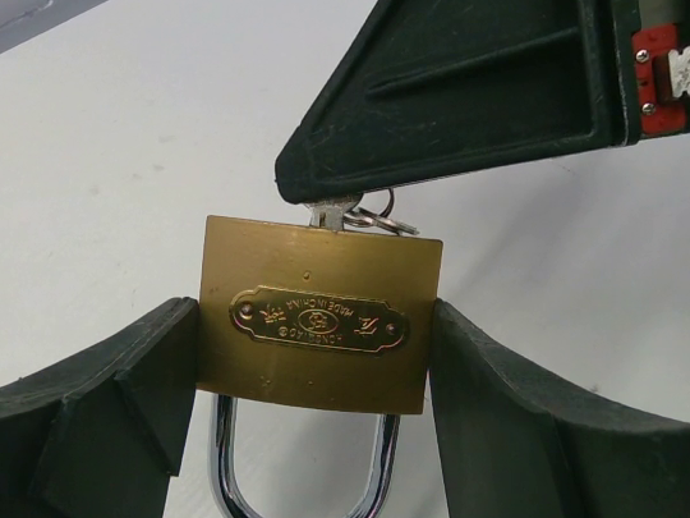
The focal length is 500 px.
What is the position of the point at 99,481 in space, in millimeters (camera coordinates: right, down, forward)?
(-41, 37, 81)

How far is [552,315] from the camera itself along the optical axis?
270 mm

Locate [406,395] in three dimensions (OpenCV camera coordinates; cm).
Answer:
(1.7, 3.8, 13.8)

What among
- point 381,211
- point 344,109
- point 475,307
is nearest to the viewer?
point 344,109

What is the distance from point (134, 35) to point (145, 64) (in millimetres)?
57

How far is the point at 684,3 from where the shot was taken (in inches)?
3.69

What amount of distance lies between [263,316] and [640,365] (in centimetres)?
20.7

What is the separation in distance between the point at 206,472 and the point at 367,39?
20.1cm

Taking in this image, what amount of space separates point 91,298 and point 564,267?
277mm

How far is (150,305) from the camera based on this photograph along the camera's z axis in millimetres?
288

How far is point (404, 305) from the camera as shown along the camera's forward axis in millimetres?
137

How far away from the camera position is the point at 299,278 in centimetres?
13.6

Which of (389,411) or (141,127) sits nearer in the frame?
(389,411)

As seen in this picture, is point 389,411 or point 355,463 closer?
point 389,411

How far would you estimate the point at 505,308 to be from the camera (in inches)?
10.78

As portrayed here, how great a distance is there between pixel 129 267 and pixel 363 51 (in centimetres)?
23.5

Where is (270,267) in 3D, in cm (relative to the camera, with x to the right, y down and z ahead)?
(-2.0, 0.2, 13.6)

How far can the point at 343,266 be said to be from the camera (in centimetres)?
13.6

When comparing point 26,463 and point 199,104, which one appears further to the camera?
point 199,104

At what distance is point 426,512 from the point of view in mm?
217

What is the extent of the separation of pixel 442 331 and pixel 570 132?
5.5cm

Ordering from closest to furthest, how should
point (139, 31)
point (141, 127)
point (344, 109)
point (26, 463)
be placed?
point (26, 463), point (344, 109), point (141, 127), point (139, 31)

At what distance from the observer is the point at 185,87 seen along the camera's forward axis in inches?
16.29
